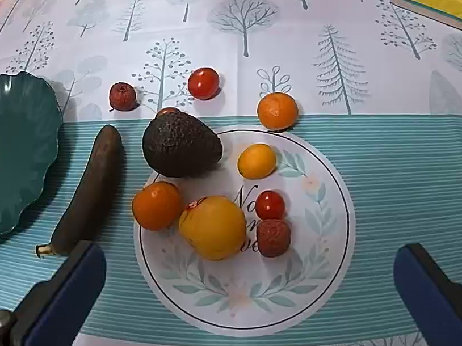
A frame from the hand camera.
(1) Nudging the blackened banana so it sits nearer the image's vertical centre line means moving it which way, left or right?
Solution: Right.
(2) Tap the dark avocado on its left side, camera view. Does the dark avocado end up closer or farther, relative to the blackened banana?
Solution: Farther.
